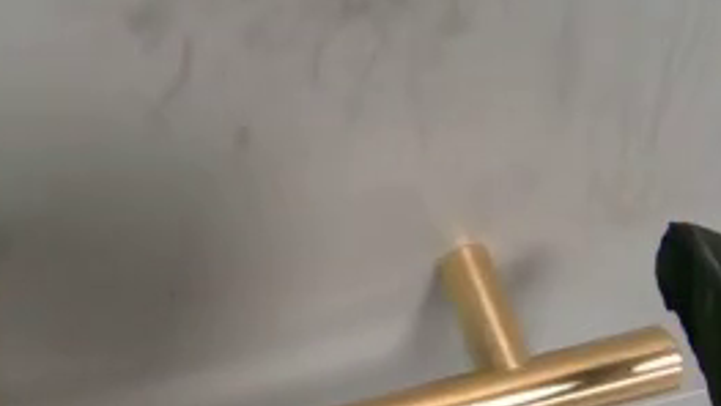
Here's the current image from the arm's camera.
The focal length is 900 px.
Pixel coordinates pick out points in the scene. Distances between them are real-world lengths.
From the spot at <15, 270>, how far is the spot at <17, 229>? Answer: I'd say 0.010 meters.
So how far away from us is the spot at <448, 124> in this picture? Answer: It's 0.150 meters away.
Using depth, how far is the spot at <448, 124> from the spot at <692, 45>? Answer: The distance is about 0.042 meters.
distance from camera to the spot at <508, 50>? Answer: Close to 0.141 meters.
